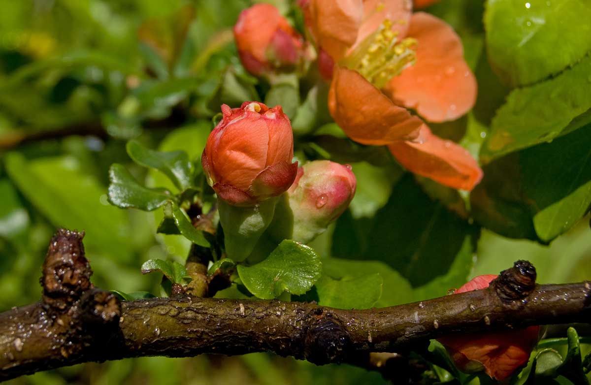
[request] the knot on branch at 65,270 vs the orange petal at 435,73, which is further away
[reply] orange petal
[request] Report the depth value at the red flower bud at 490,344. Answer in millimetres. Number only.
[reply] 133
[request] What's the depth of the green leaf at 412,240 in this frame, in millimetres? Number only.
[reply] 176
